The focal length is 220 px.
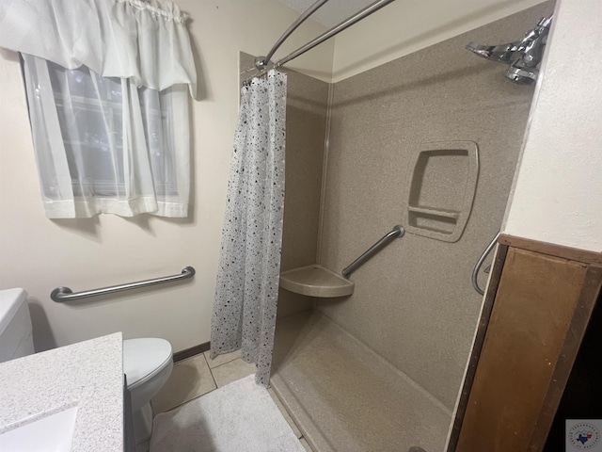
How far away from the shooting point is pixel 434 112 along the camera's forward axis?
1231 millimetres

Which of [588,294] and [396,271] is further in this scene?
[396,271]

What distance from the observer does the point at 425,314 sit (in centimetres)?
134

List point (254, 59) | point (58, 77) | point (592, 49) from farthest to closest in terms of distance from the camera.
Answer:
1. point (254, 59)
2. point (58, 77)
3. point (592, 49)

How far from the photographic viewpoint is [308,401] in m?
1.29

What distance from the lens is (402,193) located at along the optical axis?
4.66 feet

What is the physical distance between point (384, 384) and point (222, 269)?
1310mm

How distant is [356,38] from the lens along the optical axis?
1.61 metres

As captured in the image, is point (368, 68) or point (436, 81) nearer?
point (436, 81)

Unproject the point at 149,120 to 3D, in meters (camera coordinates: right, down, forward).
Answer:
(-0.80, -0.56, 1.14)

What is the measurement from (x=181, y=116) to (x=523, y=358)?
1.65m

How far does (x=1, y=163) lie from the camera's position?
931 mm

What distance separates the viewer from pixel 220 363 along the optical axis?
1565mm

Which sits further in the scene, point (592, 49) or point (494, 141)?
point (494, 141)

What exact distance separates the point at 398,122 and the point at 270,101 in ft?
2.70

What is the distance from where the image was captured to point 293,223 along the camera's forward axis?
6.23 feet

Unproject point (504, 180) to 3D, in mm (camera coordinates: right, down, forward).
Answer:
(949, -213, 1014)

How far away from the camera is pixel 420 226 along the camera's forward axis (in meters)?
1.37

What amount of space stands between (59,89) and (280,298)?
6.18 ft

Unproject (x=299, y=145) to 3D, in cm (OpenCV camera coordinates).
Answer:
(-1, -66, 179)

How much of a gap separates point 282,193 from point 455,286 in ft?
3.59

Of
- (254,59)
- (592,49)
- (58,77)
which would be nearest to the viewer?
(592,49)

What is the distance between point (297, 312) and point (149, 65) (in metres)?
2.11
